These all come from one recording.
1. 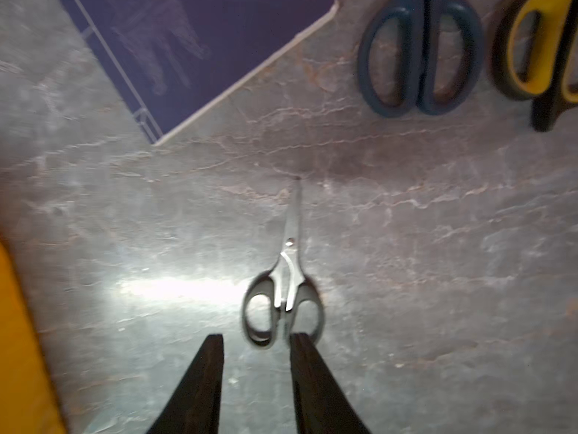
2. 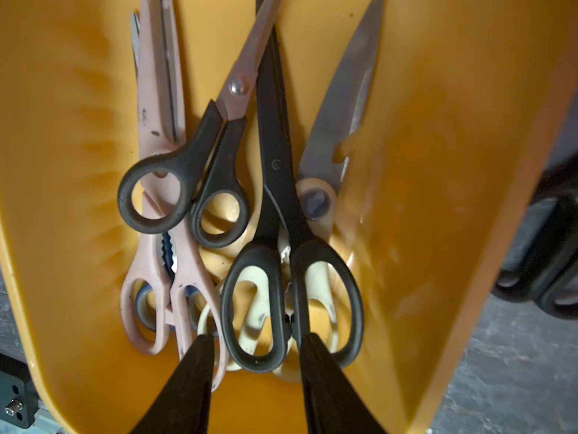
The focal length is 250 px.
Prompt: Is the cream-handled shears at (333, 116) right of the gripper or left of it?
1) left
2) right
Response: 2) right

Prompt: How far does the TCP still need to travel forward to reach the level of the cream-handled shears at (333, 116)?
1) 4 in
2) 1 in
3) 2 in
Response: 3) 2 in

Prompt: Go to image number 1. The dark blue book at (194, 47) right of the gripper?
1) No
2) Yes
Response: 1) No

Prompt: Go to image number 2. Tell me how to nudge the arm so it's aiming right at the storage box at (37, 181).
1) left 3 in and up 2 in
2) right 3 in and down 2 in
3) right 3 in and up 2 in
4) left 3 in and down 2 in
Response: 1) left 3 in and up 2 in

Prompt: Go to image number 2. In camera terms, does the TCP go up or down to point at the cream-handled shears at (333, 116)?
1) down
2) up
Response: 2) up

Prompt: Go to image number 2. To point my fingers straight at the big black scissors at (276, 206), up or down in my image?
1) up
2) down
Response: 1) up

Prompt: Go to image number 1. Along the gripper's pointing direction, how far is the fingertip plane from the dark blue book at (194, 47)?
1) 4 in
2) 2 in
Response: 1) 4 in

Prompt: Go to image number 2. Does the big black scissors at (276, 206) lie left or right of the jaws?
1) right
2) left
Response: 1) right

